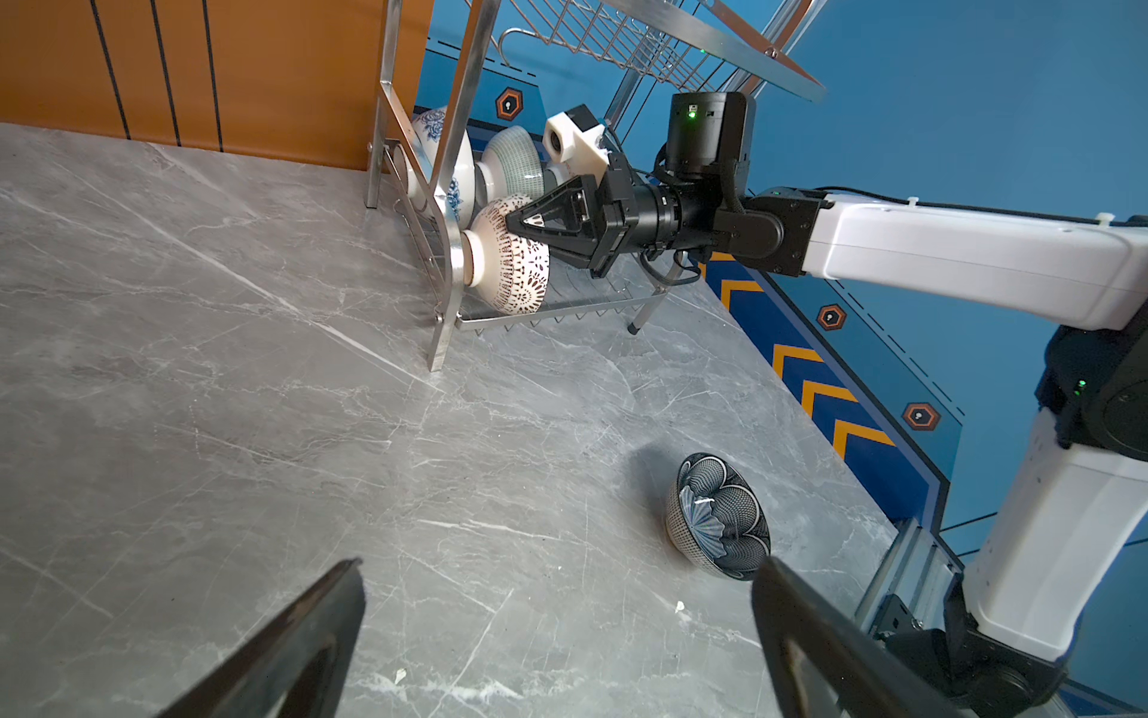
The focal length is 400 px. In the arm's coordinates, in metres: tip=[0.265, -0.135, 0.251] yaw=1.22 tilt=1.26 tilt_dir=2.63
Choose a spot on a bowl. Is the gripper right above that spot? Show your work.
Bowl: pixel (715, 517)
Where the gripper would land: (388, 689)
Gap right in the picture ≈ 0.299 m
Gap up in the picture ≈ 0.151 m
Picture right, in the arm's axes = (cos(yaw), sin(yaw)) = (cos(1.22), sin(1.22)) = (0.344, 0.939)
Picture up, in the arm's axes = (-sin(yaw), cos(yaw)) = (-0.939, 0.344)
Move = gap right · picture right + gap up · picture up = 0.299 · (0.344, 0.939) + 0.151 · (-0.939, 0.344) = (-0.039, 0.333) m
New position = tip + move = (0.265, -0.135) + (-0.039, 0.333) = (0.226, 0.198) m
Distance to move = √((-0.039)² + 0.333²) = 0.335 m
Lined up (within 0.02 m)? 0.335 ≥ 0.02, so no
